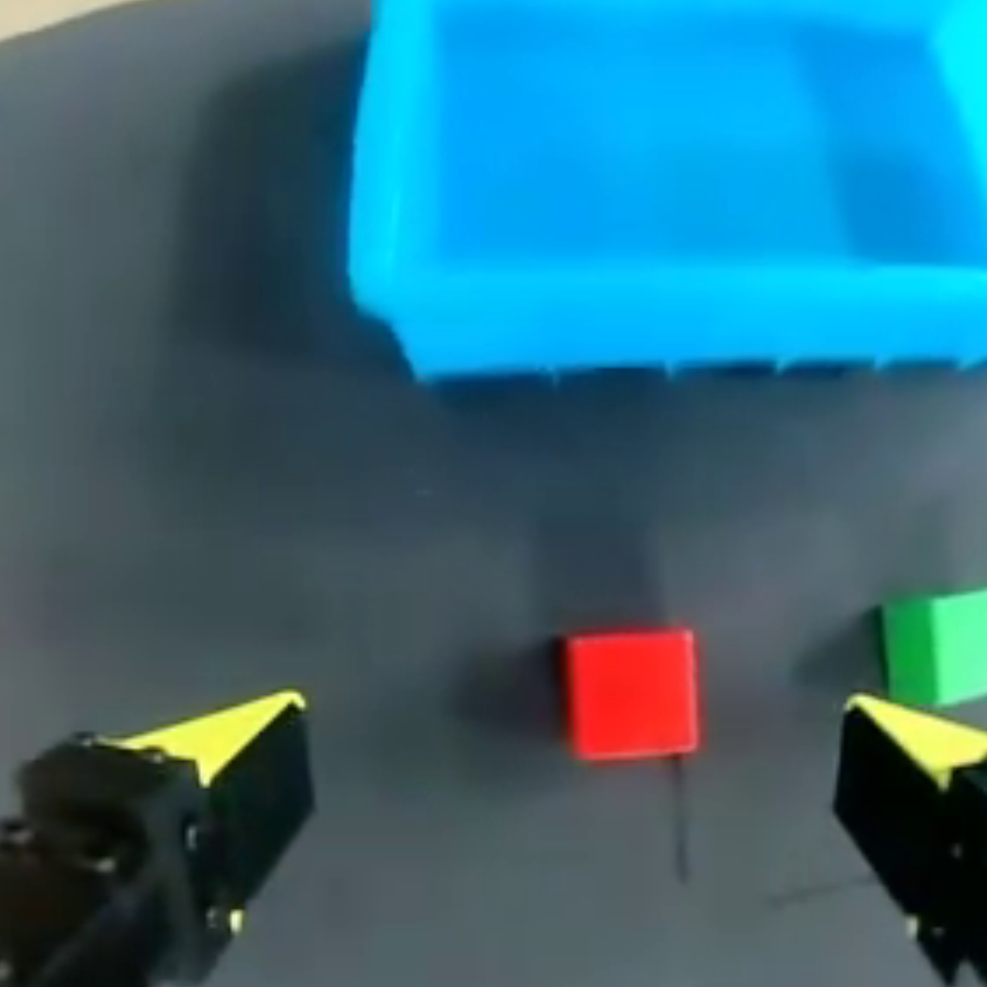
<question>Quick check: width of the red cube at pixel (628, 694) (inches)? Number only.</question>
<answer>1.2</answer>
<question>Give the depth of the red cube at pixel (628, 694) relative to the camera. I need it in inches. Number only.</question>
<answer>6.6</answer>
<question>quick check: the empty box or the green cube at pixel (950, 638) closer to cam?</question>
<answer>green cube</answer>
